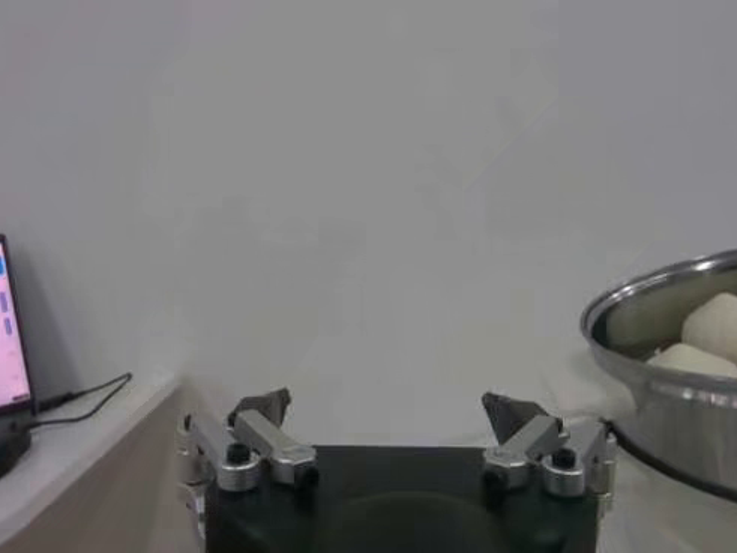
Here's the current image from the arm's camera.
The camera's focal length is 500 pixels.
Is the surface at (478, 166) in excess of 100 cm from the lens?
nope
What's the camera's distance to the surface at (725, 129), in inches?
approximately 23.4 in
